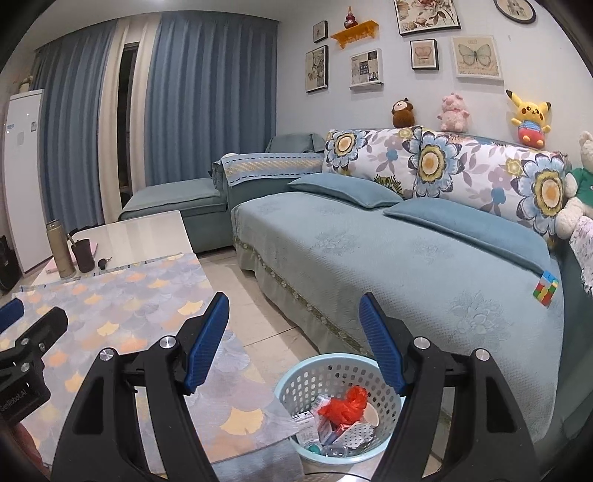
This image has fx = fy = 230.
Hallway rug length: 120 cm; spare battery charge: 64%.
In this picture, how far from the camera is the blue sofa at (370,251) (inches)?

approx. 23.4 in

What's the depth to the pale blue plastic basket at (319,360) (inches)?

approx. 18.2 in

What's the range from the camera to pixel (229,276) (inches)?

approx. 49.5 in

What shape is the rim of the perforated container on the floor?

Its rim is round.

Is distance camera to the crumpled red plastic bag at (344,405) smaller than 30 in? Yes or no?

yes

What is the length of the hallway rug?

120 cm.

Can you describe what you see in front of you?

I see a living room with a long sofa topped with plush toys, framed pictures on the wall, blue curtains, a cloth-covered table and a basket of rubbish on the floor.

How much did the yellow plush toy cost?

I can't tell from the photo.

